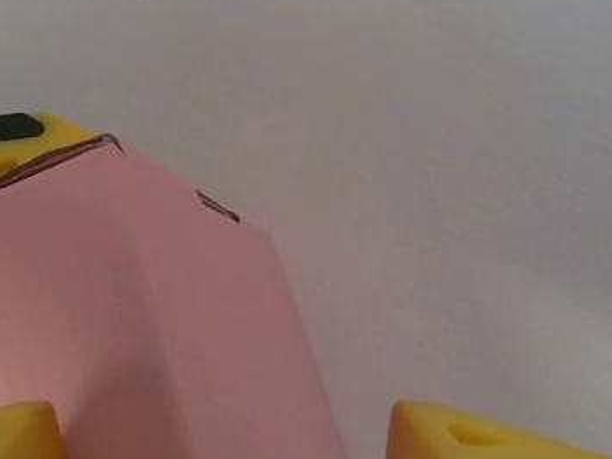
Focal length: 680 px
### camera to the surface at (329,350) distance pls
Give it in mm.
Close to 184 millimeters.

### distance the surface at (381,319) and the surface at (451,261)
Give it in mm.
Around 23 millimeters.

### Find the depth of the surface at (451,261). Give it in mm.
Its depth is about 176 millimeters.

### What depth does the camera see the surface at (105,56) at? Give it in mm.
Somewhere near 215 millimeters.

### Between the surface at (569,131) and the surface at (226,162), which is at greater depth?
The farther one is the surface at (226,162).

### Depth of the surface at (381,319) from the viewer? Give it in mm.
It's 180 millimeters away.

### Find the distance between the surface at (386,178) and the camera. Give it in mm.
Roughly 183 millimeters.

